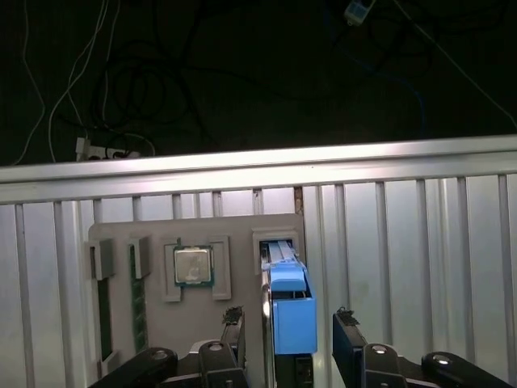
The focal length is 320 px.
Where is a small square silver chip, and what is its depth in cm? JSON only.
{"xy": [191, 266], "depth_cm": 29.1}
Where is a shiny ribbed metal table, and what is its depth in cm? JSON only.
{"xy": [403, 259], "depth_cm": 30.8}
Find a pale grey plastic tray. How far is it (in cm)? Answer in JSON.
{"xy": [161, 230], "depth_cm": 30.2}
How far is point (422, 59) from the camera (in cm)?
110.9
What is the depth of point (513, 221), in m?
0.306
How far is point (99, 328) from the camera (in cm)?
29.0
